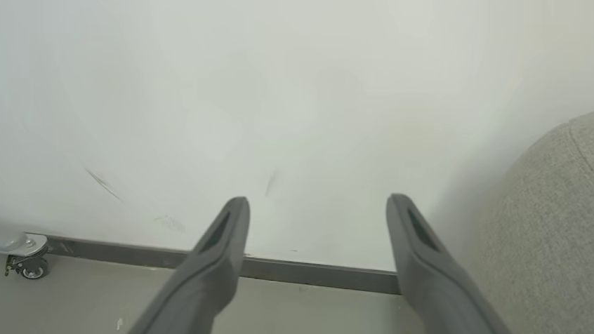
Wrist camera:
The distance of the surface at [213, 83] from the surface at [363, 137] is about 17.3 cm.
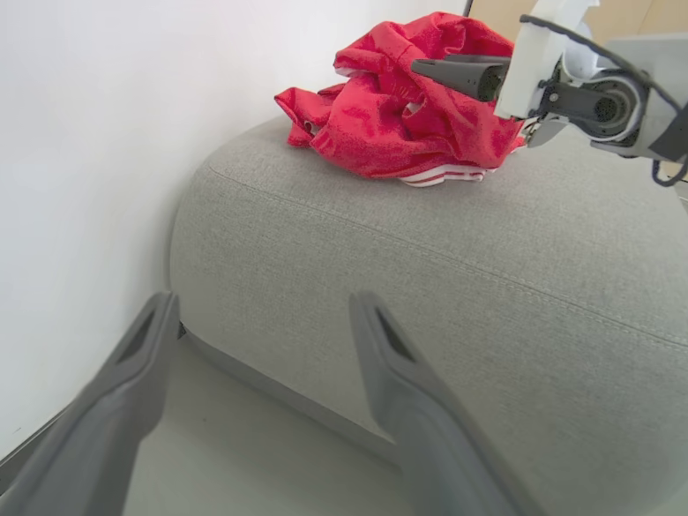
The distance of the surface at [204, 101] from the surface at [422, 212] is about 30.7 cm.
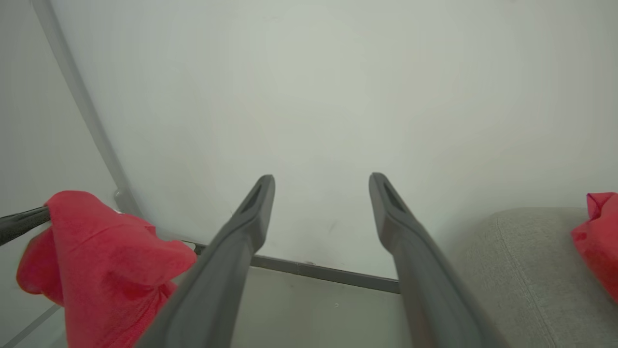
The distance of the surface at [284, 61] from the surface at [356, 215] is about 33.9 cm.
